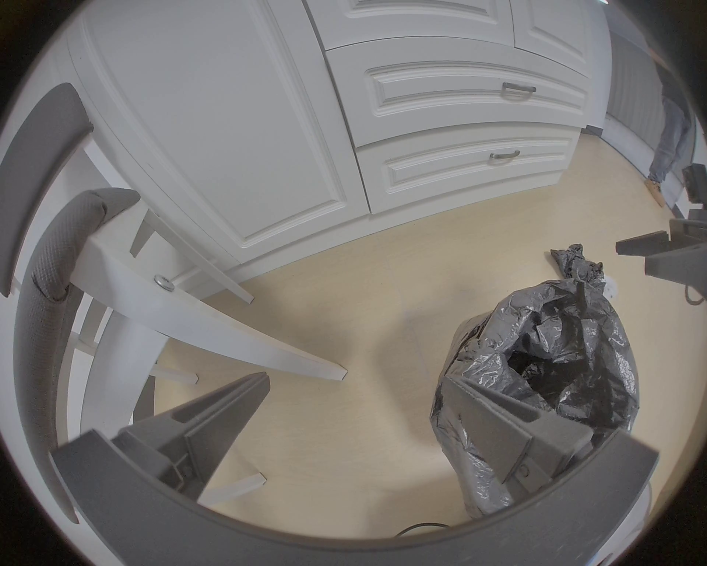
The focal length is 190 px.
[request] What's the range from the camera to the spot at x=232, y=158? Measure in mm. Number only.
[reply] 283
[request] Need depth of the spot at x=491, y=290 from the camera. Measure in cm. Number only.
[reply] 38.2
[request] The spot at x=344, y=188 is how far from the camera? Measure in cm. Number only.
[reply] 40.0
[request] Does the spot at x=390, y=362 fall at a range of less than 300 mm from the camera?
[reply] no
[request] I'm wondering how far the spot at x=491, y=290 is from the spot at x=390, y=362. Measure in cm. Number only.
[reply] 28.3
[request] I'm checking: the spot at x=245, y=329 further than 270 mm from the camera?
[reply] no
